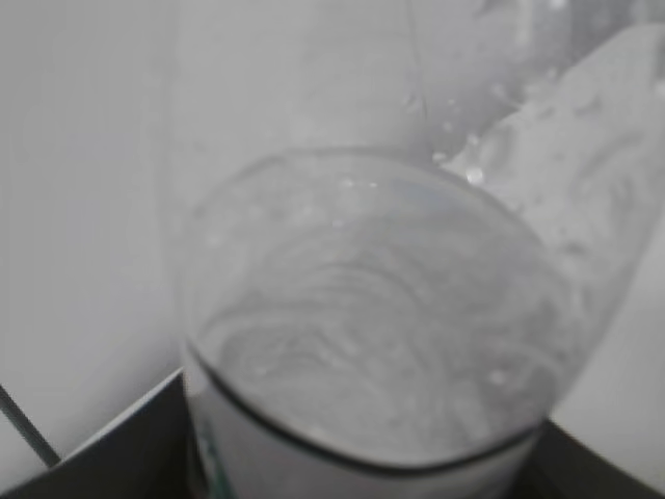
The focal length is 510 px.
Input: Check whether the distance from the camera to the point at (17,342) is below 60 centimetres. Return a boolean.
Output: true
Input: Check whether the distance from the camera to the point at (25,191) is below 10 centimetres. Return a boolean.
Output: false
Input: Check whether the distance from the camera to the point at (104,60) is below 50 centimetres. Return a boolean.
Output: true
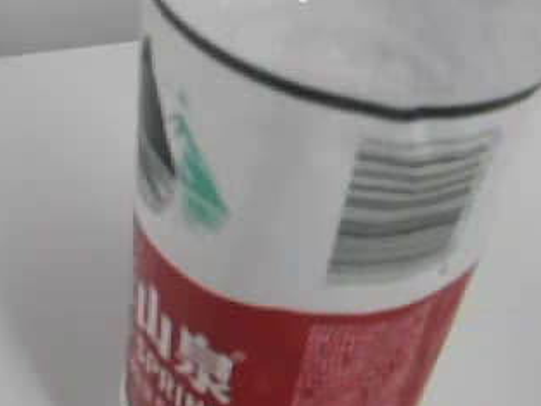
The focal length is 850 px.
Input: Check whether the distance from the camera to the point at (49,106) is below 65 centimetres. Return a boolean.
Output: true
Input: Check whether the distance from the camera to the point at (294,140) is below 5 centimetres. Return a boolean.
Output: false
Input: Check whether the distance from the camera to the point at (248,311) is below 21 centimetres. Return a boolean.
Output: true
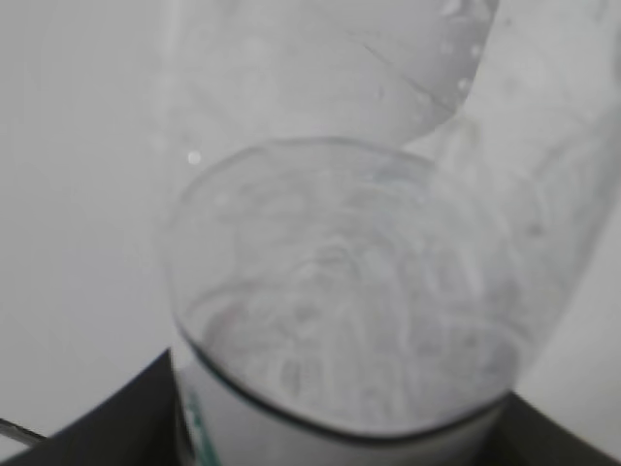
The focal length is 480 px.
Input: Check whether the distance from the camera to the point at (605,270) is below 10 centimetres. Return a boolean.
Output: false
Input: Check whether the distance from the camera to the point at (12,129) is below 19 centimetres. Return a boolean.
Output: false
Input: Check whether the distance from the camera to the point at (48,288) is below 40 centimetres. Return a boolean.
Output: true
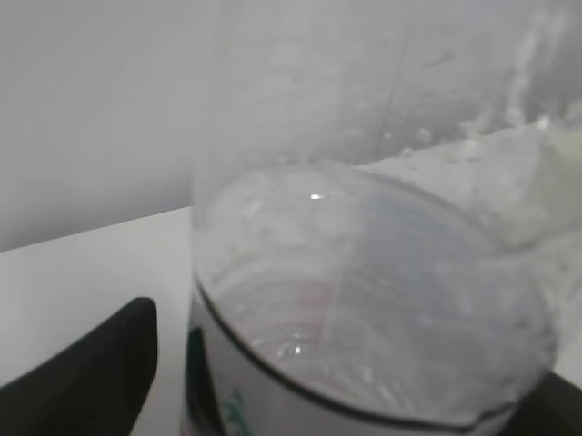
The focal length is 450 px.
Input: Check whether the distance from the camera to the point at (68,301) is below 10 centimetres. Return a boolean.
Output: false
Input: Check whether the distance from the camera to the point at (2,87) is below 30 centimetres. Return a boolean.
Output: true
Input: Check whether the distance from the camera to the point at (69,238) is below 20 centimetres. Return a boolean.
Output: false
